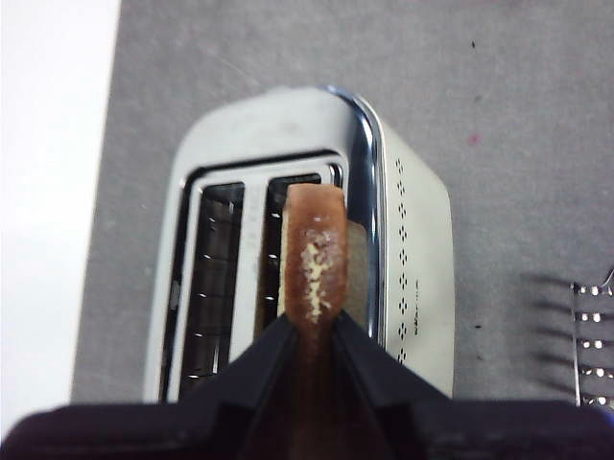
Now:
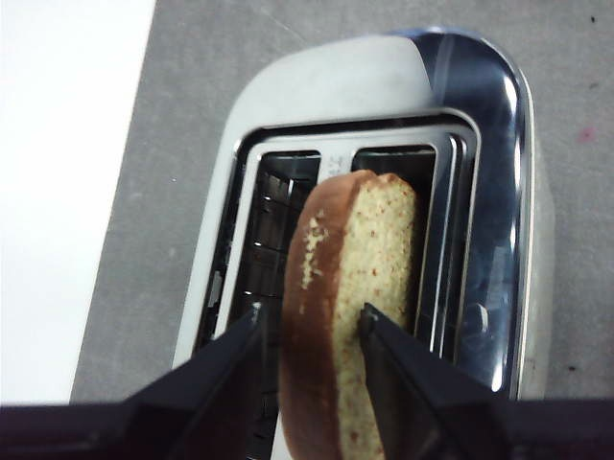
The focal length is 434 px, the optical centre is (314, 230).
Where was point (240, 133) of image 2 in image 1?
[184, 172]
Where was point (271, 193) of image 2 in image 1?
[215, 215]
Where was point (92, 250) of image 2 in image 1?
[76, 278]
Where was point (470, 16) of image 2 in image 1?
[379, 47]
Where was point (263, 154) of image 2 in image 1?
[202, 187]
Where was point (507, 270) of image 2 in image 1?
[370, 254]
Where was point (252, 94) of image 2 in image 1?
[191, 139]
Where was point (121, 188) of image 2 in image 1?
[97, 218]
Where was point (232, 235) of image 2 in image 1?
[184, 251]
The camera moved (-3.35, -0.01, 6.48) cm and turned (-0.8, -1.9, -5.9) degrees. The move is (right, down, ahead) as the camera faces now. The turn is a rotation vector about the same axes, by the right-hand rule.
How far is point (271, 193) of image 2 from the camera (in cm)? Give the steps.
Same point in image 1: (215, 215)
Lens distortion: small
With the camera's turn undone = (215, 215) rotated by (0.8, 1.9, 5.9) degrees = (232, 200)
Shift in x = 232 − 271 = -39 px
Pixels from centre = 232 − 314 = -82 px
Depth = (focal length × move right − pixels from centre × move ahead) / shift = (434 × (-3.35) − (-82) × 6.48) / (-39) = (-1453.9 − (-531.36)) / (-39) = -922.54 / (-39) = 23.7 cm
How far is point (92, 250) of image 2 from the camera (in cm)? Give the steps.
Same point in image 1: (76, 278)
Lens distortion: small
With the camera's turn undone = (76, 278) rotated by (0.8, 1.9, 5.9) degrees = (91, 248)
Shift in y = 248 − 250 = -2 px, too small to triangulate
Estimated depth ≈ 56.4 cm
